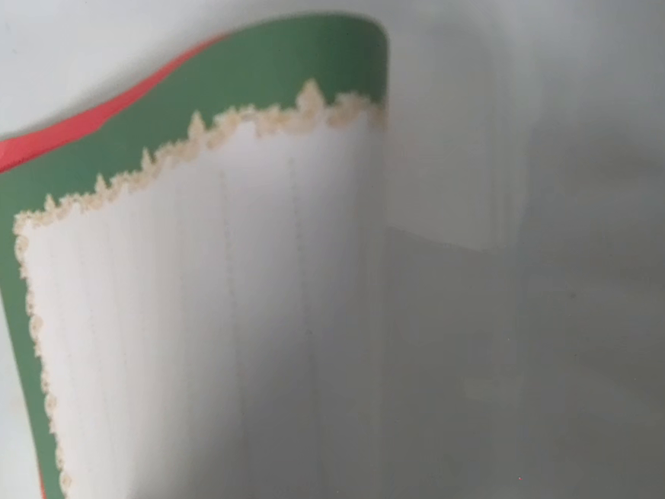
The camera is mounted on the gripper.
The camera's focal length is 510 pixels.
the spot at 507,319 distance to camera = 0.107 meters
depth to the spot at 525,50 = 0.102 meters
the spot at 532,88 camera distance = 0.103 meters
